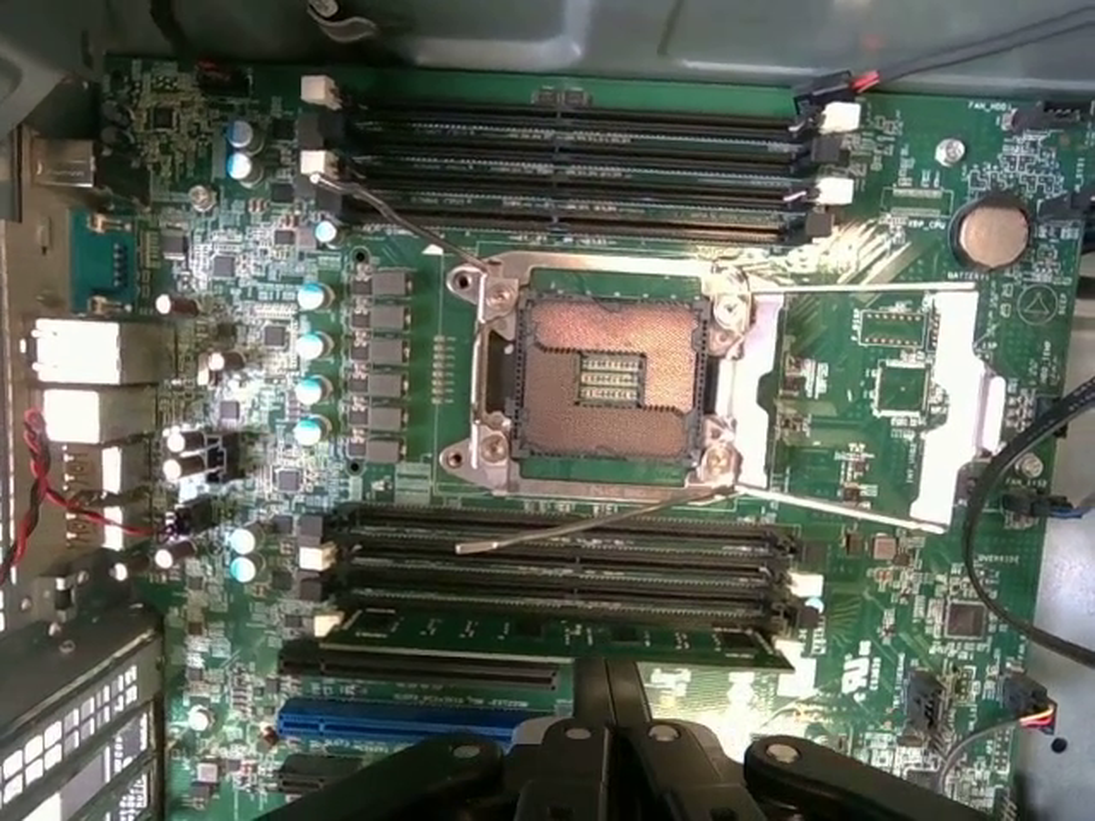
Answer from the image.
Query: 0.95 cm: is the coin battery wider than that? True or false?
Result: True
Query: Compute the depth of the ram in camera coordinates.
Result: 20.6 cm
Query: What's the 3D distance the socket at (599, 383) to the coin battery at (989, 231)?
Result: 12.7 cm
